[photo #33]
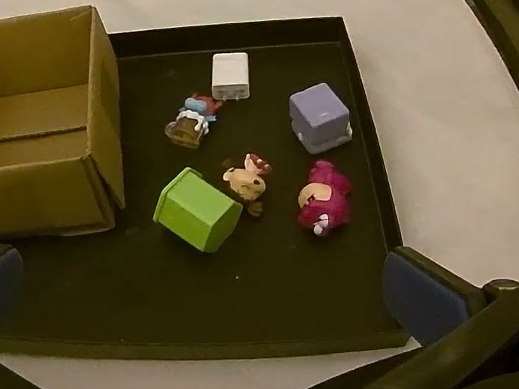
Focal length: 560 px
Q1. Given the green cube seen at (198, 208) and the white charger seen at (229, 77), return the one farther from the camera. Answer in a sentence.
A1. Seen from the camera, of the green cube seen at (198, 208) and the white charger seen at (229, 77) the further one is the white charger.

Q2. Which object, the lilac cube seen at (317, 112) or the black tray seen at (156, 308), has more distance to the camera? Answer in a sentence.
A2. Of the lilac cube seen at (317, 112) and the black tray seen at (156, 308), the one sitting further away is the lilac cube.

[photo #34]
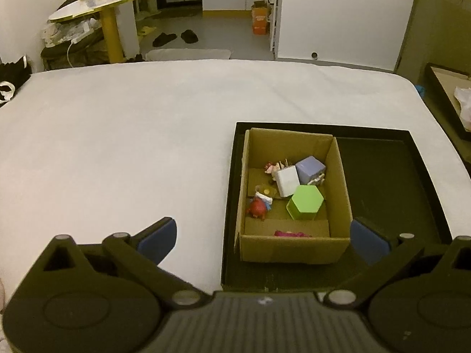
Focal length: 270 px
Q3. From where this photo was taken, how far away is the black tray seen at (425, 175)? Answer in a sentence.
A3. From where the picture was taken, the black tray seen at (425, 175) is about 48.4 centimetres away.

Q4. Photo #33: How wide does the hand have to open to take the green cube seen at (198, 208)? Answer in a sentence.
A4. The width across the green cube seen at (198, 208) works out to 6.0 centimetres.

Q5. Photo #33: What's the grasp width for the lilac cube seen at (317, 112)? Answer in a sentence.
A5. The span of the lilac cube seen at (317, 112) from edge to edge is 5.0 centimetres.

